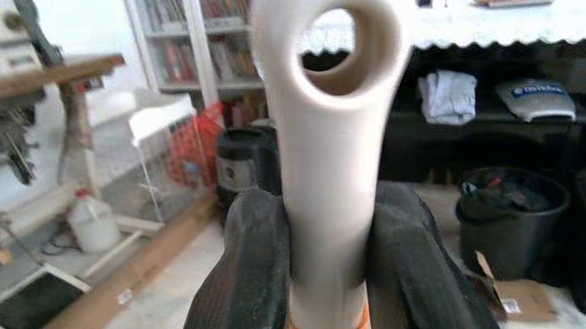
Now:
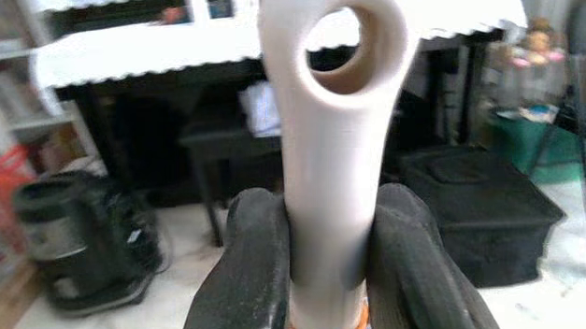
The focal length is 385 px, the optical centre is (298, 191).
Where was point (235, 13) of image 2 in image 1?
[432, 2]
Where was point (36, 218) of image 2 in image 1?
[230, 156]
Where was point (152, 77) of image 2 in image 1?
[343, 54]
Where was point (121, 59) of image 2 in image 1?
[320, 36]
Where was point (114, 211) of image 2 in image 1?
hidden
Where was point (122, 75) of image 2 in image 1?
[318, 50]
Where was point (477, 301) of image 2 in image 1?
on the gripper
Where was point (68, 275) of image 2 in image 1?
hidden
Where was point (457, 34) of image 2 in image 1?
out of view
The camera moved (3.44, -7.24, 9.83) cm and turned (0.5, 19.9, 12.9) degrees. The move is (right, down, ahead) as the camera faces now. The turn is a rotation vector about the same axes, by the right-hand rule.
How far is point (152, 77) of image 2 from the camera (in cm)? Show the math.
Same point in image 1: (343, 54)
Lens distortion: small
Without the rotation = (343, 54) rotated by (-0.5, -19.9, -12.9) degrees = (176, 62)
Disparity in x = 176 − 152 = 24 px
Pixels from centre = 176 − 298 = -122 px
Depth = (focal length × move right − pixels from centre × move ahead) / disparity = (385 × 3.44 − (-122) × 9.83) / 24 = (1324.4 − (-1199.26)) / 24 = 2523.66 / 24 = 105.2 cm
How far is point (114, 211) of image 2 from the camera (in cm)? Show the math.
Same point in image 1: hidden, so can't triangulate
Estimated depth ≈ 98.9 cm
